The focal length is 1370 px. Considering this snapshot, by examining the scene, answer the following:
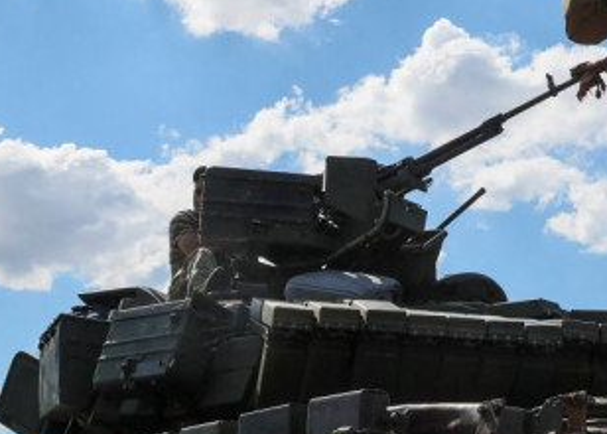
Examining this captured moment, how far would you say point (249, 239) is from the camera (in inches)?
342

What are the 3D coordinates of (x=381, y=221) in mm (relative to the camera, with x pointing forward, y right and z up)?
(8820, 502, -32)

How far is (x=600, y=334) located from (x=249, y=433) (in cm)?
239

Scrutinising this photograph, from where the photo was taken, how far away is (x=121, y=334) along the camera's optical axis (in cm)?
715

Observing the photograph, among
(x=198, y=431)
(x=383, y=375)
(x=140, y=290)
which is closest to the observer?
(x=198, y=431)

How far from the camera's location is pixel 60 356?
7.51 metres

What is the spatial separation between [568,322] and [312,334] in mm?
1407

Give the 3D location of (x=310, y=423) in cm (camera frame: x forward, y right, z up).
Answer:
(519, 3, -77)

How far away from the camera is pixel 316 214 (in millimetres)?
8919

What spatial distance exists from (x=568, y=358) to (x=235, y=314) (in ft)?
5.70

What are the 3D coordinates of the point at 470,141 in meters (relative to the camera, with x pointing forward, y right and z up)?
(10.29, 1.26, 0.58)

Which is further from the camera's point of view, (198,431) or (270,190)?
(270,190)

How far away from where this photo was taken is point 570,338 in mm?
6949

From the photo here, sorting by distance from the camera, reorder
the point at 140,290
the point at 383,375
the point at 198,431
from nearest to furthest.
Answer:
the point at 198,431, the point at 383,375, the point at 140,290

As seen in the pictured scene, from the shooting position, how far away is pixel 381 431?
16.1 feet

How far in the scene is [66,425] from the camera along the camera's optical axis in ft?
27.0

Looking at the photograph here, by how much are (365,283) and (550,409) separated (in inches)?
141

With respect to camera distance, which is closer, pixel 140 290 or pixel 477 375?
pixel 477 375

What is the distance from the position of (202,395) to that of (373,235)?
2.23m

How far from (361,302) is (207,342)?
2.61 feet

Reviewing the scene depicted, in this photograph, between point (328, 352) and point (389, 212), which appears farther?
point (389, 212)

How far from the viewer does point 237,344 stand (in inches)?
269

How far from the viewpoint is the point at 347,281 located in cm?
817
